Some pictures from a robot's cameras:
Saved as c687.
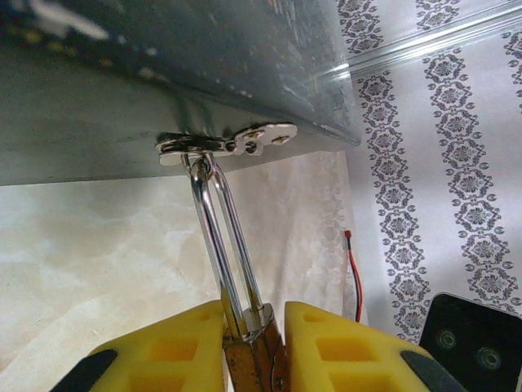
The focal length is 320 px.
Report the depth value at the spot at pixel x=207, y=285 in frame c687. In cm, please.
17
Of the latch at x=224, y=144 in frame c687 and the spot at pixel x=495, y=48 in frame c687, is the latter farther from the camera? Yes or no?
yes
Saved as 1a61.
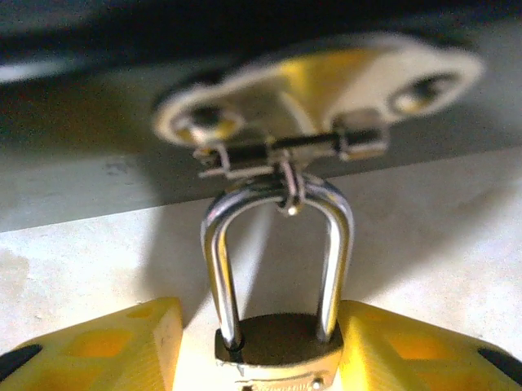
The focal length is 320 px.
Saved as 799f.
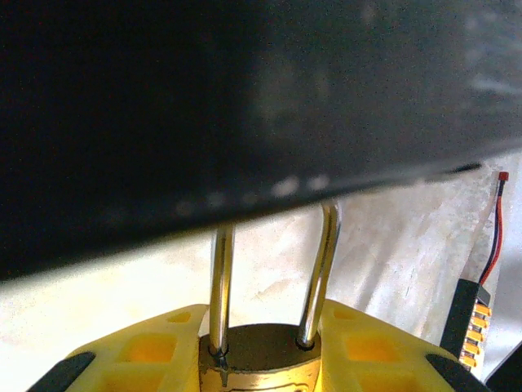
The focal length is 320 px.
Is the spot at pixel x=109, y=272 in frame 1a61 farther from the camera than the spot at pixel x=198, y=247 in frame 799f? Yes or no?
no
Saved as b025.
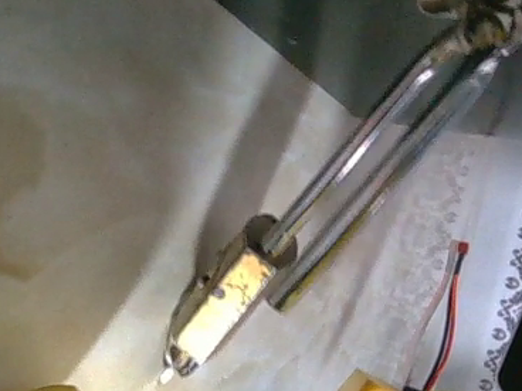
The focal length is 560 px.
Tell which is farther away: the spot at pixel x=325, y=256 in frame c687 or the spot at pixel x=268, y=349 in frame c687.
spot at pixel x=325, y=256 in frame c687
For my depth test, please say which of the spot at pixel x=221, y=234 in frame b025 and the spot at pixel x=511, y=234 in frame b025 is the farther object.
spot at pixel x=511, y=234 in frame b025
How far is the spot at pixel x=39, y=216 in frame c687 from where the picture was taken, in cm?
10
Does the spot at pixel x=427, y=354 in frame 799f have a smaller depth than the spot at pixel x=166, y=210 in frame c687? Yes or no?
yes
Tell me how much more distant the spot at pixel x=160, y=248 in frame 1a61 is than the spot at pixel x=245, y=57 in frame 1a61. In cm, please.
6
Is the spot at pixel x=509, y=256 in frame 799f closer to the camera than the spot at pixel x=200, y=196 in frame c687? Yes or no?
no
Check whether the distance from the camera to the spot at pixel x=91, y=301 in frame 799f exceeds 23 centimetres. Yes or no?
no
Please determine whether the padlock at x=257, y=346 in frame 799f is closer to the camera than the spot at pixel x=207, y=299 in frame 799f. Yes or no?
yes
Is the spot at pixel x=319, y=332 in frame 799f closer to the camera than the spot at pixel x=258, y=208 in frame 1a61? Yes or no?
yes
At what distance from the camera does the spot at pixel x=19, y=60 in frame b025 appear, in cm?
8
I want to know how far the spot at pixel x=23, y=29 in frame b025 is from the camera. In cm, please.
8
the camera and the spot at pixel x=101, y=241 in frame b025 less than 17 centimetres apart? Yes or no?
yes
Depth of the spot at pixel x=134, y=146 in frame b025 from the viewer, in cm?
10
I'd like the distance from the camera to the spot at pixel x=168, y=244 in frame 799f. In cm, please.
11
